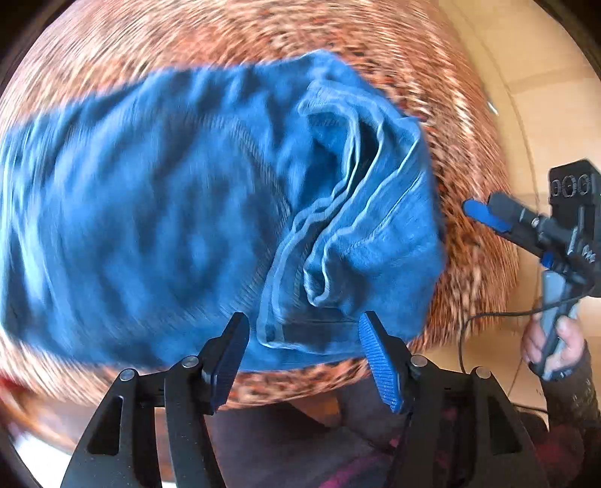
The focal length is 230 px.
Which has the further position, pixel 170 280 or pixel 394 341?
pixel 170 280

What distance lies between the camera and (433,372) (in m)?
0.065

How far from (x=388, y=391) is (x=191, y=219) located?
0.512ft

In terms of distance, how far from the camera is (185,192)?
0.147 metres

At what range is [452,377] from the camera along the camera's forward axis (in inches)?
2.51

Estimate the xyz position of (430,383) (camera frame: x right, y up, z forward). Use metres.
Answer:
(0.044, -0.045, 0.060)

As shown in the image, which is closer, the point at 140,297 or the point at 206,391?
the point at 206,391

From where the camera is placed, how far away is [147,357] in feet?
0.466

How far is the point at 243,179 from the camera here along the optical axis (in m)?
0.157

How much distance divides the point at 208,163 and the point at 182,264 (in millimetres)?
75

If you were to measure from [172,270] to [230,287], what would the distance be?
4.5 centimetres

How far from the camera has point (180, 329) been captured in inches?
6.00

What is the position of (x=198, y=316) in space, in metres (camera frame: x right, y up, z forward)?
(-0.078, -0.049, 0.157)

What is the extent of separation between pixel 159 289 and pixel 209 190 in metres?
0.082

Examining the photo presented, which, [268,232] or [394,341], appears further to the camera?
[268,232]

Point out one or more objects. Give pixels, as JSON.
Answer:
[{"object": "cable", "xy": [490, 314]}, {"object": "leopard-print bedspread", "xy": [262, 34]}]

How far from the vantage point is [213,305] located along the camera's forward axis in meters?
0.158

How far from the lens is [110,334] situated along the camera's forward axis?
0.428 ft
